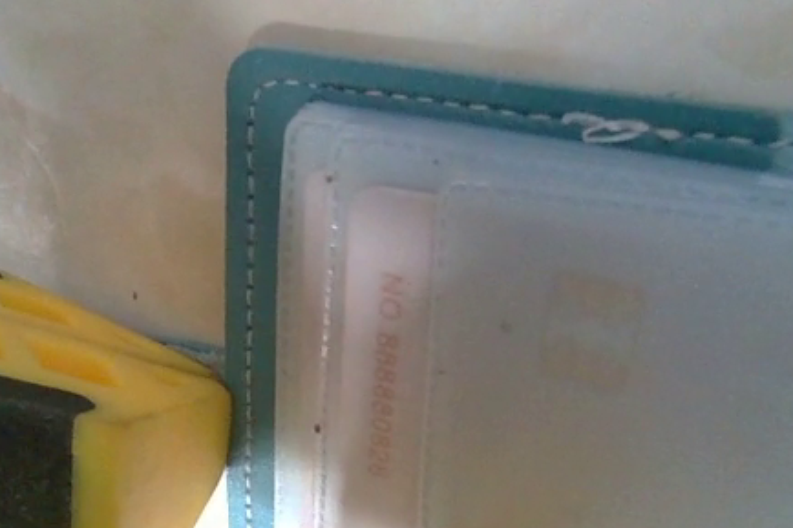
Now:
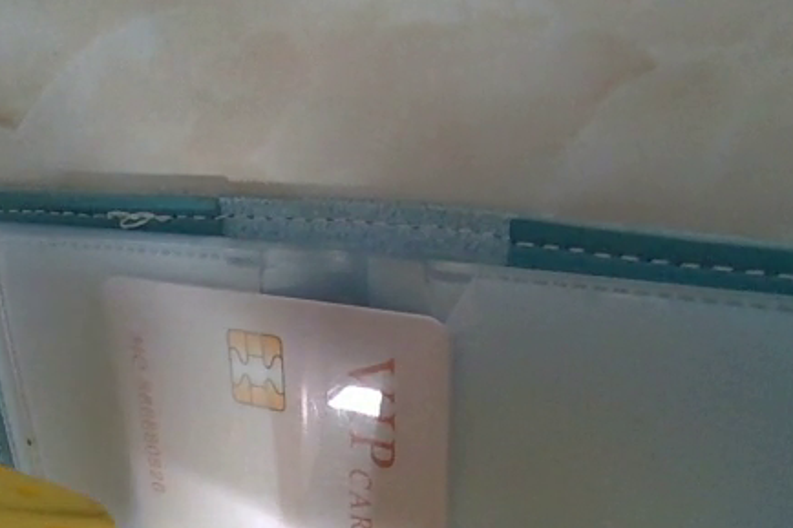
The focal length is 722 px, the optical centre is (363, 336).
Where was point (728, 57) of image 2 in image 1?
out of view
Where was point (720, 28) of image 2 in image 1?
out of view
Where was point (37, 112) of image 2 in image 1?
out of view
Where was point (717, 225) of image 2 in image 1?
out of view
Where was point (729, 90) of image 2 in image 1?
out of view
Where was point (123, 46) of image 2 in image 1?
out of view
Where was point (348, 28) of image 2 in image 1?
out of view
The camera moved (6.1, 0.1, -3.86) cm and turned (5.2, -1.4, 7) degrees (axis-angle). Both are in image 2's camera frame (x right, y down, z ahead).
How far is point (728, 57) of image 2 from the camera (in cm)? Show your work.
Same point in image 1: out of view, so can't triangulate
Depth by eye: about 7.5 cm
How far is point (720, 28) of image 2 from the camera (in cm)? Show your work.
Same point in image 1: out of view, so can't triangulate
Depth by eye: about 7.5 cm
